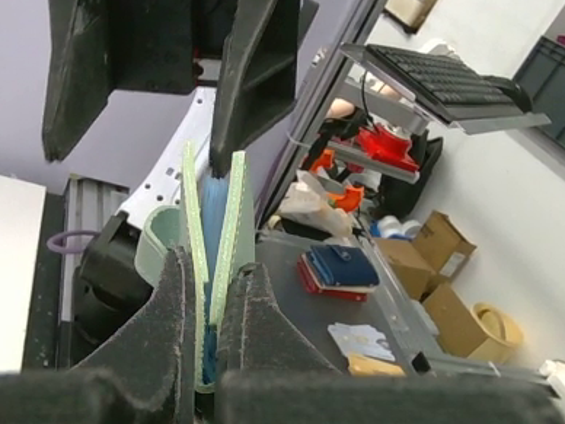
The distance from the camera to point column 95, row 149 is 82 cm.
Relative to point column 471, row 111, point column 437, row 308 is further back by 74 cm.
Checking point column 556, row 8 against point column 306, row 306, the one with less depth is point column 306, row 306.
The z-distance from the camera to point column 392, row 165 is 152 cm.
